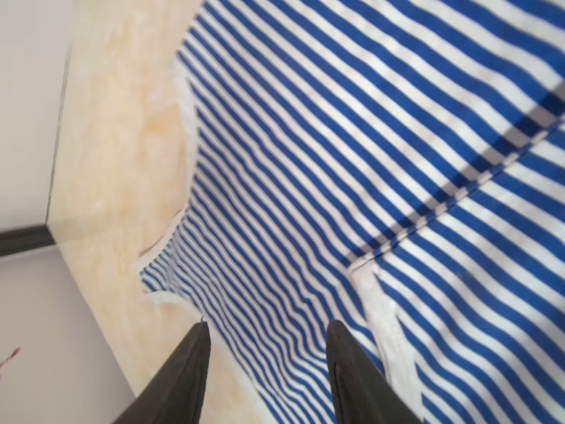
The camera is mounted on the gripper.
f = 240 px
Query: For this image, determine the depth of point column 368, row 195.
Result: I'd estimate 5.3 inches.
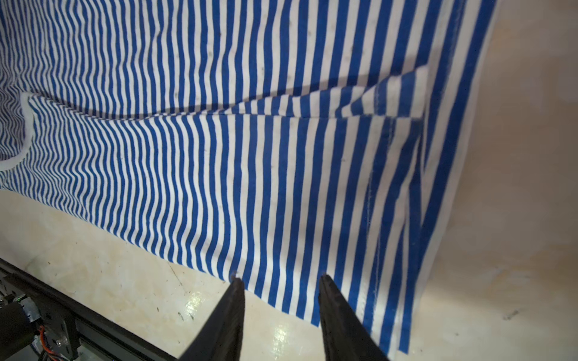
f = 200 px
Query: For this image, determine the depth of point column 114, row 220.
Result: I'd estimate 7.5 inches.
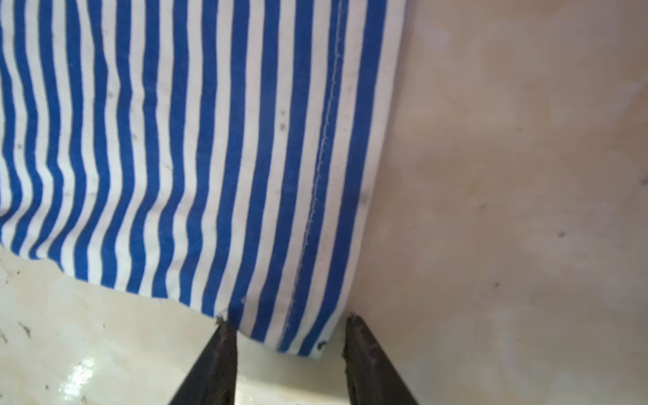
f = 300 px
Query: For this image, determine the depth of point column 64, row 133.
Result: I'd estimate 3.6 inches.
